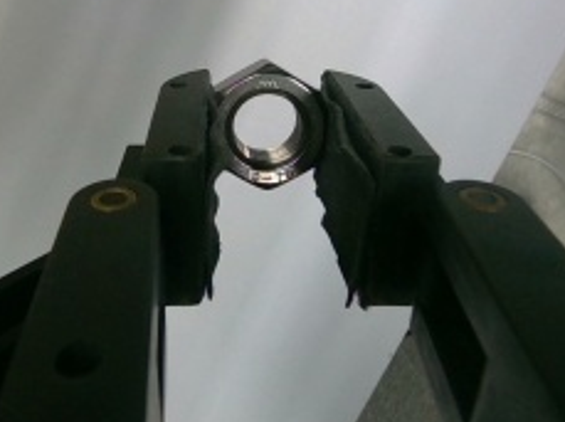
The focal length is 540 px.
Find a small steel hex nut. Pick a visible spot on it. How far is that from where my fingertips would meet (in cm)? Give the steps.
Where the fingertips would meet: pixel (277, 148), depth ~ 11.2 cm
Small steel hex nut: pixel (267, 169), depth ~ 10.2 cm
Ahead = object depth - fingertip depth = 10.2 - 11.2 = -1.0 cm
Right of the fingertips ~ -0.3 cm
Down from the fingertips ~ 0.4 cm
Distance = sqrt(ahead**2 + right**2 + down**2) = sqrt((-1.0)**2 + (-0.3)**2 + 0.4**2) = 1.1 cm
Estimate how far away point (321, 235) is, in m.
0.300
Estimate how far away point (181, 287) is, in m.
0.089
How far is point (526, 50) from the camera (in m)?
0.278
